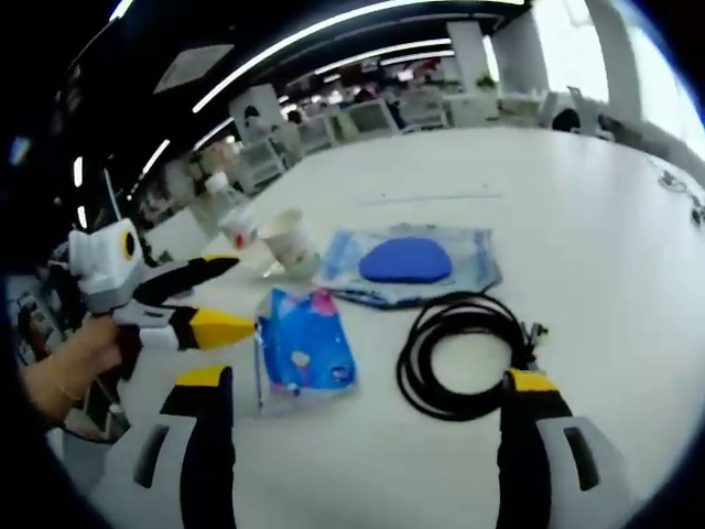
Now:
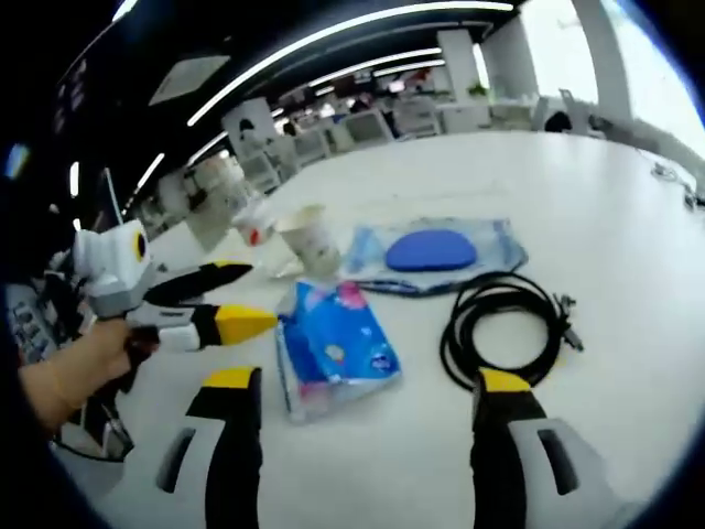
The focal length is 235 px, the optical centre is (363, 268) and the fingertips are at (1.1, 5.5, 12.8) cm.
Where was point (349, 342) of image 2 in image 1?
[315, 349]
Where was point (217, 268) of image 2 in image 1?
[206, 262]
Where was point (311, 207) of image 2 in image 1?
[290, 213]
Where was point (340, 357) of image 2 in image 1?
[304, 364]
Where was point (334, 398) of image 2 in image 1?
[297, 401]
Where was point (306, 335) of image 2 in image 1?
[276, 341]
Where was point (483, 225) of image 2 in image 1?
[463, 235]
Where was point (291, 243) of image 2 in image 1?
[271, 247]
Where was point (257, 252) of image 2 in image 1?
[242, 255]
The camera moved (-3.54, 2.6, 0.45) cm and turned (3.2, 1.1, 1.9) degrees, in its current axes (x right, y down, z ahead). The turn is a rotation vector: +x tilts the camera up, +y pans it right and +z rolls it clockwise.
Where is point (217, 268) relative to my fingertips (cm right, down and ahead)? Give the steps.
Same point in image 1: (206, 262)
Lens distortion: too large to triangulate
Depth by eye ≈ 20.4 cm
Right of the camera ≈ -14.7 cm
Down from the camera ≈ 0.0 cm
From the fingertips = (right, down, depth) - fingertips = (-14.7, 0.0, 20.4) - (1.1, 5.5, 12.8) = (-15.8, -5.5, 7.6) cm
Between the fingers? no
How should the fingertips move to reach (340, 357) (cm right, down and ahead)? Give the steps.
Same point in image 1: (304, 364)
Lens distortion: too large to triangulate
Depth by eye ≈ 19.1 cm
Right of the camera ≈ -1.9 cm
Down from the camera ≈ 7.7 cm
From the fingertips = (right, down, depth) - fingertips = (-1.9, 7.7, 19.1) - (1.1, 5.5, 12.8) = (-3.0, 2.2, 6.3) cm
Between the fingers? no
